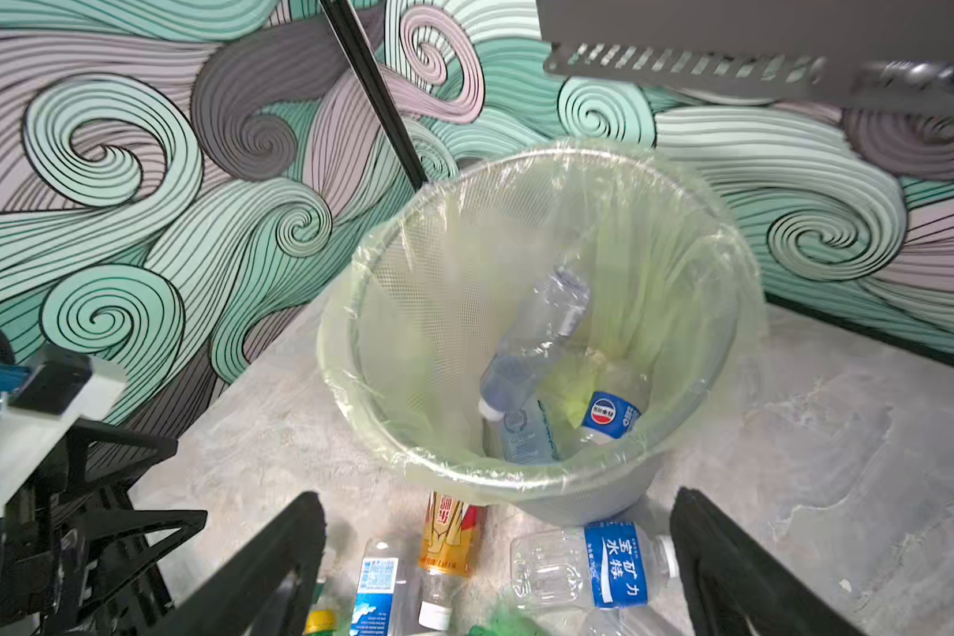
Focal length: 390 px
If I nudge the gripper to the left, will it move away from the bottle @ (601, 565)?
A) Yes
B) No
Answer:
A
Straight-line distance from the fingertips of the gripper to the white cap @ (435, 614): greater than 20 centimeters?
A) No
B) Yes
Answer:
B
As seen in this image, should the gripper go up or down to move toward the bottle @ (601, 565)?
A) up
B) down
Answer:
B
